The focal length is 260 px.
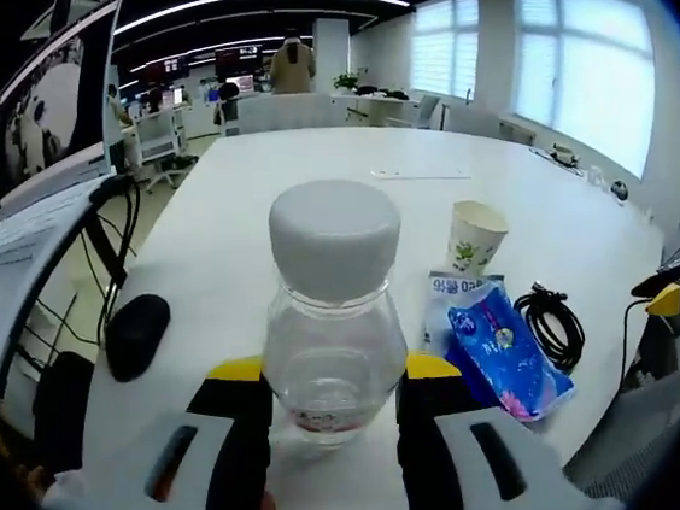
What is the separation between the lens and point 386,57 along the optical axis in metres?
3.98

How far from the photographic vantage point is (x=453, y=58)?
2533mm

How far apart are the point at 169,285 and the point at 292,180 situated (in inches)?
13.01

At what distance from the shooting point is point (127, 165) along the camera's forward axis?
6.674 ft

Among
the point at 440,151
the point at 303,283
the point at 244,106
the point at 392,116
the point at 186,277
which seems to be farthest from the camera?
the point at 392,116

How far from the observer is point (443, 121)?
8.345 ft

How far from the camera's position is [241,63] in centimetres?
235.6

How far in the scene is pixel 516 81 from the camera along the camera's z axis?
1786 millimetres

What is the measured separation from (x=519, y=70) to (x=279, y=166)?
296.6 cm

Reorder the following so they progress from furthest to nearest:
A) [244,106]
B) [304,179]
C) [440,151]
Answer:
[244,106] > [440,151] > [304,179]

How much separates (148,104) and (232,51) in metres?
1.22

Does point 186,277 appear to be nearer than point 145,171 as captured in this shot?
Yes

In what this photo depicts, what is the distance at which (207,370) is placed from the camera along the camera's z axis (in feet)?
0.61

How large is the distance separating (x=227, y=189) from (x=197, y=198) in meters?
0.07

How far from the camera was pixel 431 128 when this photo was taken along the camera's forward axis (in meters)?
2.59

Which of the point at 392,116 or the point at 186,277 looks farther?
the point at 392,116

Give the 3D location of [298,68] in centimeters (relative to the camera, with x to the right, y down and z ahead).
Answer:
(-41.9, -191.6, 208.2)

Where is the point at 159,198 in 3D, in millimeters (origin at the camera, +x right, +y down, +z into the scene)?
(-1803, -551, 2041)

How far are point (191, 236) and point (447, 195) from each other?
0.47 metres

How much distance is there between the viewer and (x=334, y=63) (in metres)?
4.79

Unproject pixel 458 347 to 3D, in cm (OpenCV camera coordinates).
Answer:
(10.1, 7.9, 19.0)

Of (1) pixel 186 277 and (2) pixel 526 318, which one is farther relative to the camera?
(1) pixel 186 277

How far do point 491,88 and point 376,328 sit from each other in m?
3.41
